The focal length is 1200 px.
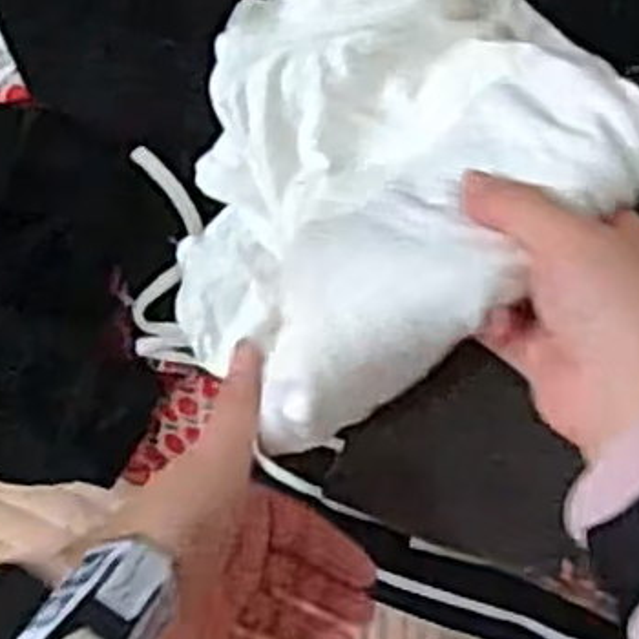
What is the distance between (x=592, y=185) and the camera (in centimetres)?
42.9

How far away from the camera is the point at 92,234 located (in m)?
0.583

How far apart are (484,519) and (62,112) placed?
0.269 meters

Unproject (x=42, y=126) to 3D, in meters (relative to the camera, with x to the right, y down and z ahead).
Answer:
(-0.127, -0.089, 0.566)

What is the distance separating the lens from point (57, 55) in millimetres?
556

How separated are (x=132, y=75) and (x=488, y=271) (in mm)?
225

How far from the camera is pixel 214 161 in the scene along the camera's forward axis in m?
0.567

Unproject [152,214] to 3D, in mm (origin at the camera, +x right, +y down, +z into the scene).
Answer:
(-81, -52, 599)

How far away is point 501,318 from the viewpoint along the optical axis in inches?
17.03

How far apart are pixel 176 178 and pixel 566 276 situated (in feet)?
0.778

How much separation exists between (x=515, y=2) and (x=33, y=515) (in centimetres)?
34.9

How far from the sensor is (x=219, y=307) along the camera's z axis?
0.574 metres

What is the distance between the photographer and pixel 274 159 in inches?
20.89

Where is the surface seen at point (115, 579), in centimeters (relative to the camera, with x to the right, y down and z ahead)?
(-6.0, 7.8, 37.0)

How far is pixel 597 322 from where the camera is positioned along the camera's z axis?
39.5cm

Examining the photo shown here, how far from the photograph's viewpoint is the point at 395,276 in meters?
0.427
